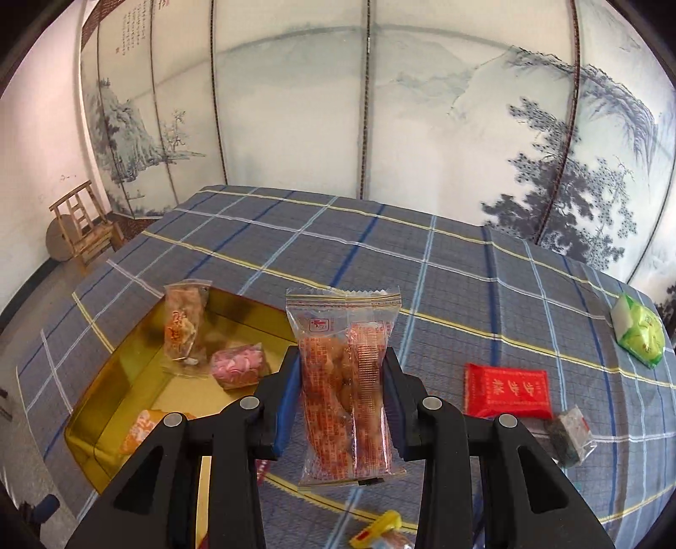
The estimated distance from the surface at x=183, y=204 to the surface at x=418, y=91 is 63 cm.
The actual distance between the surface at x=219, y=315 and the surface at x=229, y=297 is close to 5 cm.
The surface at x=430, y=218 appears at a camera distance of 48 cm.
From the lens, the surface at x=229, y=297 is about 25 cm away.
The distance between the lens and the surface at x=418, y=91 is 45 cm.
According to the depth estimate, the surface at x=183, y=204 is 55 cm from the camera.
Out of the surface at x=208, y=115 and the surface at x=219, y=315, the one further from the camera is the surface at x=208, y=115.
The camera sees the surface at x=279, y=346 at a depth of 26 cm.
